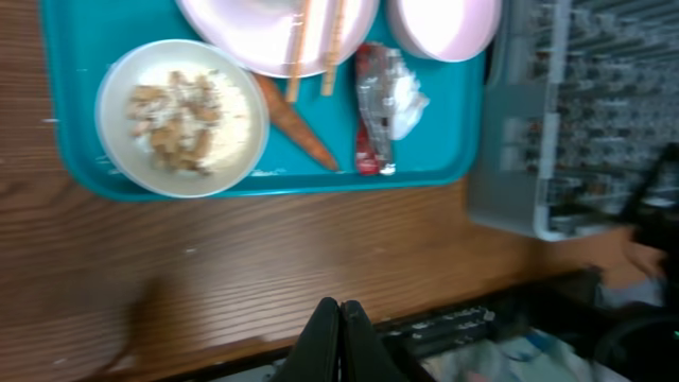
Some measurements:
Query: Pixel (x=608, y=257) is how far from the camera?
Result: The distance between the lens and pixel (x=608, y=257) is 0.585 m.
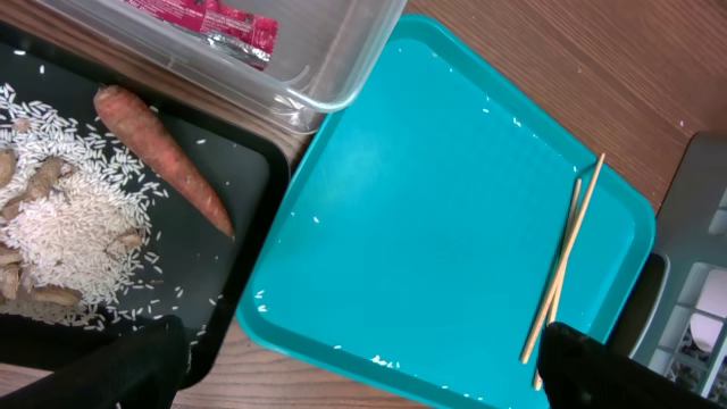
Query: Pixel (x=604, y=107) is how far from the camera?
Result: The distance between the lens and pixel (x=604, y=107) is 0.399 m.
